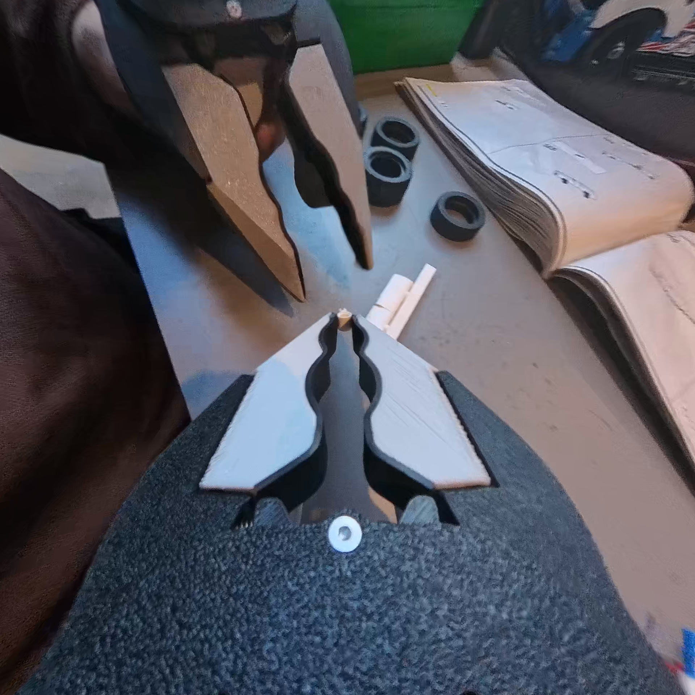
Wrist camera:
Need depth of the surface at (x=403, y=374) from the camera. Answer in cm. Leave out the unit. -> 9.7
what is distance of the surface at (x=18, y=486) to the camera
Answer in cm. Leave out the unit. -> 11.5
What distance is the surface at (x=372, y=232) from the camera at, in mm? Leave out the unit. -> 227
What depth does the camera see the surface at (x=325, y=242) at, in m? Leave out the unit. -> 0.214
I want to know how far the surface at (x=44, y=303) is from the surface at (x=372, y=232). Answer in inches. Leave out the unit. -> 7.8
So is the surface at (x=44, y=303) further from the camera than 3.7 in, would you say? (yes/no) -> Yes.
